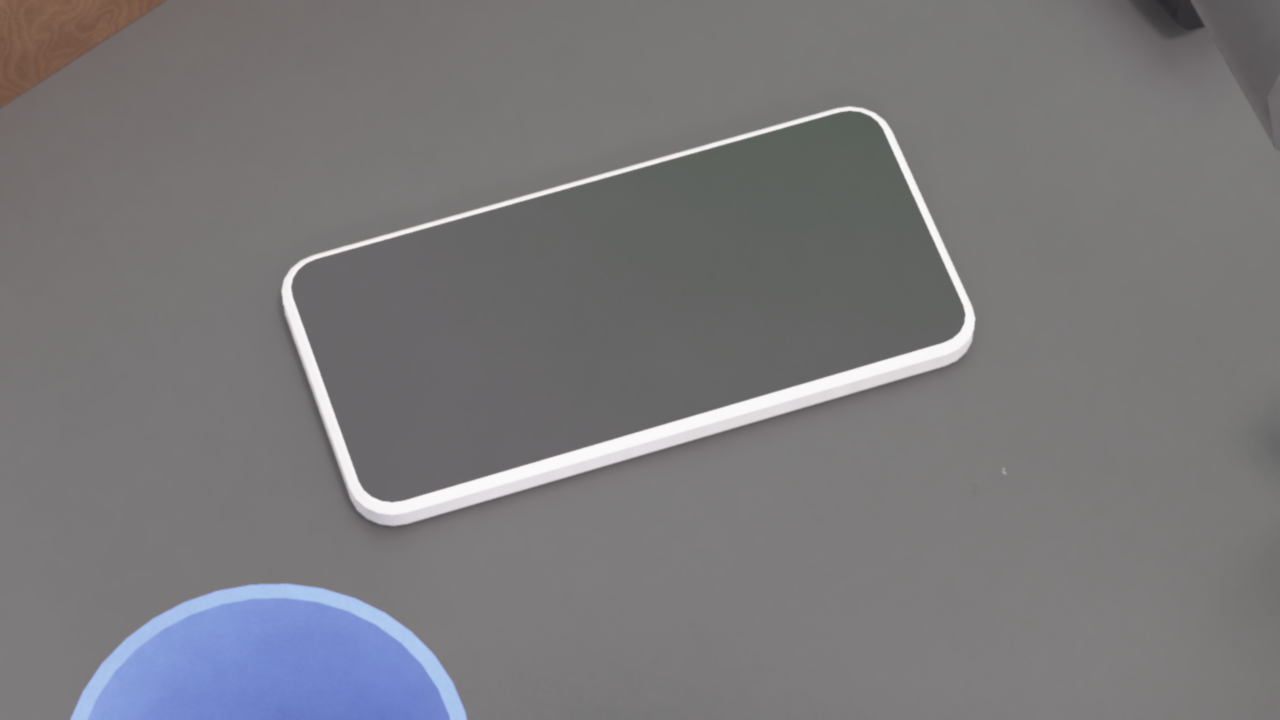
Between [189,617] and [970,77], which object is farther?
[970,77]

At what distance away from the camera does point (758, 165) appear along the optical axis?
3.180ft

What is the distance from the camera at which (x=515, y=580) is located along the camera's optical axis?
3.021 feet

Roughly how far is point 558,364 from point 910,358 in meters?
0.079

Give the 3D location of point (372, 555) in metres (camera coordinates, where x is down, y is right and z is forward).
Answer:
(0.043, -0.059, 0.924)

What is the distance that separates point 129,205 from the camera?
3.188 feet

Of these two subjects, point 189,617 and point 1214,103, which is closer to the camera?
point 189,617

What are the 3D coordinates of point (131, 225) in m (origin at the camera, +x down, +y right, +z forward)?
(-0.031, -0.117, 0.969)

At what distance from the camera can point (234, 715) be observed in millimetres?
831

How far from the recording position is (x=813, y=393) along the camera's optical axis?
3.081ft

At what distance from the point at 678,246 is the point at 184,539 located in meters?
0.131

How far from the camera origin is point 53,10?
3.541 feet

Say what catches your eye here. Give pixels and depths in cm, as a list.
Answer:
- phone [624, 314]: 94.8 cm

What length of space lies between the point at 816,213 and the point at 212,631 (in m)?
0.215

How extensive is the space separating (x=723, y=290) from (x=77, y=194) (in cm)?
15.2

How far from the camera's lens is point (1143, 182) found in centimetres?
97.8

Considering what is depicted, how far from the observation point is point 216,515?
3.047 ft
